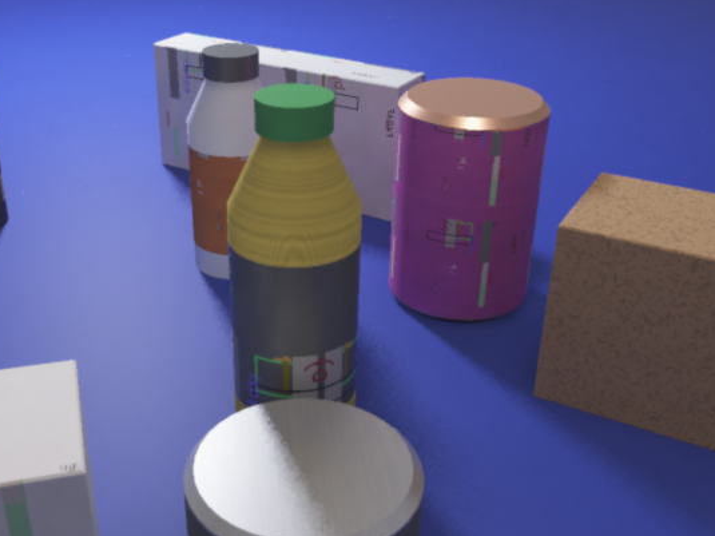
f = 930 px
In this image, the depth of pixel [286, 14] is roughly 110.9 cm.
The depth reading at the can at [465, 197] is 44.6 cm.
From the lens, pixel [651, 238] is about 37.8 cm away.
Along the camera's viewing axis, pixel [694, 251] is 36.8 cm out.
